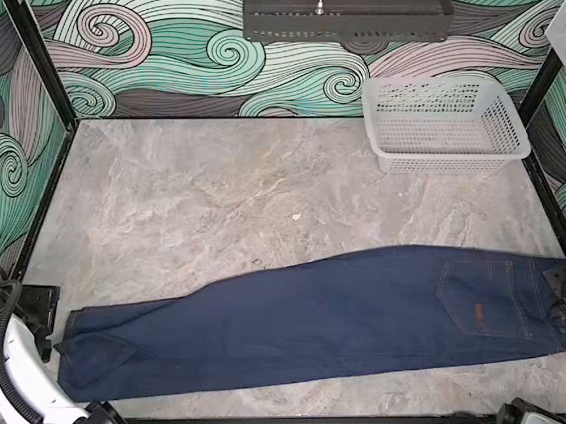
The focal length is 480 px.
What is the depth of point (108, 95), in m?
1.24
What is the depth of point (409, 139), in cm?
120.1
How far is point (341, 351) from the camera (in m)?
0.86
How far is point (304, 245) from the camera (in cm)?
101.1
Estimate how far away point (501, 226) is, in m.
1.05
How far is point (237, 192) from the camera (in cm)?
109.7
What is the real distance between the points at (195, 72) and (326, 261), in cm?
56.6
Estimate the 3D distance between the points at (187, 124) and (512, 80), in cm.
84.0
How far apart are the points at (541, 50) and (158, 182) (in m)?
0.97
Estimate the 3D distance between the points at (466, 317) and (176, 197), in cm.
65.1
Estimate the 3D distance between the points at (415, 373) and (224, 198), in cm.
52.9
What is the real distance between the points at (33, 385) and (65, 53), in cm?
87.4
